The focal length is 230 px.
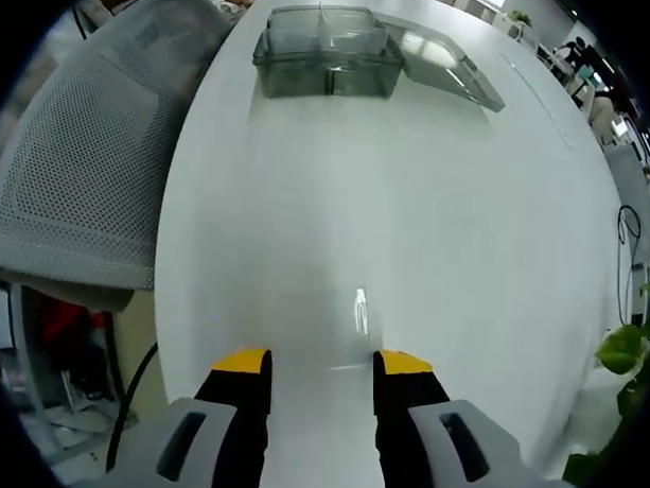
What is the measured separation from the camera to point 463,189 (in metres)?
0.146

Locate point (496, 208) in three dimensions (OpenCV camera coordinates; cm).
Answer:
(14.1, -3.1, 14.4)

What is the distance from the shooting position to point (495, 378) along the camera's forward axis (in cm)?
11.2

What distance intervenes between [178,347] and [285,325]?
0.080 meters

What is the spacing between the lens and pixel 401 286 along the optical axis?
0.129 metres

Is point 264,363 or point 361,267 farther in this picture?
point 361,267

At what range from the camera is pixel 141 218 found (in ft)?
0.422

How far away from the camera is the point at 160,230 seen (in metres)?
0.134

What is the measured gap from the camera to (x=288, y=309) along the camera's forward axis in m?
0.125

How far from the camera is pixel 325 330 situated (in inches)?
4.82

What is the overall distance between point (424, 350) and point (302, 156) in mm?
152

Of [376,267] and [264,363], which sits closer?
[264,363]

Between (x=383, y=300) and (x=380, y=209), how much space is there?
0.188ft

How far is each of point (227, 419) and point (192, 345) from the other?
88 mm

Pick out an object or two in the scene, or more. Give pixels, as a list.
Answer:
- box [328,40]

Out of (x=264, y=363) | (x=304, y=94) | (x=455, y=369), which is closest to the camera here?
(x=264, y=363)

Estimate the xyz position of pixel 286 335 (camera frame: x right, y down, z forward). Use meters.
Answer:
(-0.022, 0.053, 0.121)

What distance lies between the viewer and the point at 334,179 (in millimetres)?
144
